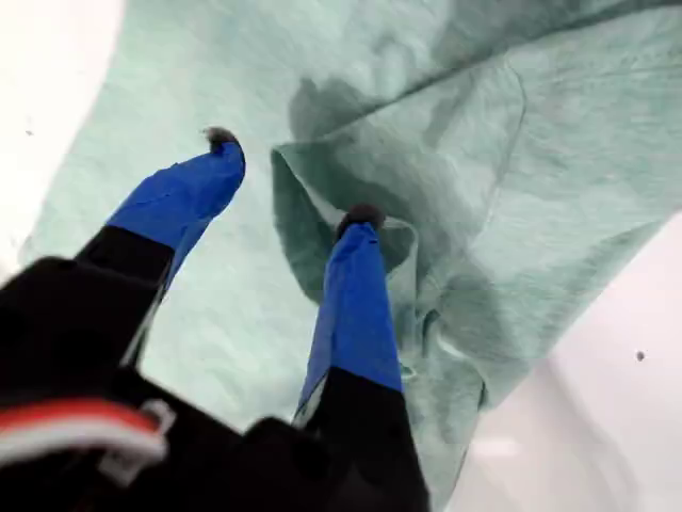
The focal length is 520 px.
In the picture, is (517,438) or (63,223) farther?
(63,223)

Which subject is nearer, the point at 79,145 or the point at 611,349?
the point at 611,349

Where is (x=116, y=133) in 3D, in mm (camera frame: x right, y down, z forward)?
(-128, -71, 305)

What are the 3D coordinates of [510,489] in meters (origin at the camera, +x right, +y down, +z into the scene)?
(0.084, 0.113, 0.255)

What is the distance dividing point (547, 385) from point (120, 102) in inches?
10.32

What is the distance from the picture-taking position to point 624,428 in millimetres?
219

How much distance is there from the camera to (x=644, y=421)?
8.43 inches

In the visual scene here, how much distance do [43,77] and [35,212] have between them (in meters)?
0.105

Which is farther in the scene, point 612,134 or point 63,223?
point 63,223

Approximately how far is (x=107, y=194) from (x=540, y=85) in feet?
0.867

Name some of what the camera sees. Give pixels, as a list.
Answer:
- tshirt (449, 160)

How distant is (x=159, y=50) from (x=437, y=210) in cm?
17.1

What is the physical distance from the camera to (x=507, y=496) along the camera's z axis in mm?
257

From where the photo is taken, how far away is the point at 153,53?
26.6 cm

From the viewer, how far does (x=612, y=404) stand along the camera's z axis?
0.713 feet

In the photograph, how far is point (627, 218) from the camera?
17.1cm

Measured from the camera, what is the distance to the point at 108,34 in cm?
28.0

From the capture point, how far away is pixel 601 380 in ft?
0.706
